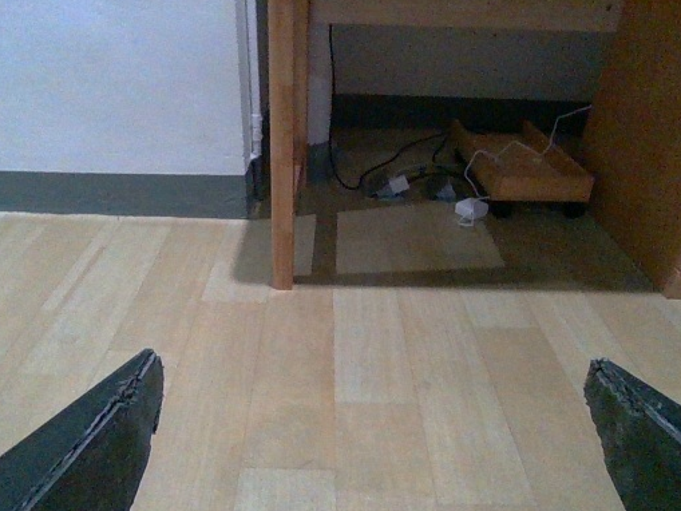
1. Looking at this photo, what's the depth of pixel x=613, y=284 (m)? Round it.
Approximately 1.10m.
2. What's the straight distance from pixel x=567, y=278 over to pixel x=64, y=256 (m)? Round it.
Approximately 1.05m.
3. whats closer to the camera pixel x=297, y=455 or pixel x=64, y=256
Pixel x=297, y=455.
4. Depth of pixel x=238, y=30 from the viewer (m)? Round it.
Approximately 1.04m.
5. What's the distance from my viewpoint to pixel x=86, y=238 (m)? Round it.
Approximately 1.16m.
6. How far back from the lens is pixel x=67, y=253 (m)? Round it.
Approximately 1.11m.
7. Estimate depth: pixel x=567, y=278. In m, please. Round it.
Approximately 1.11m.
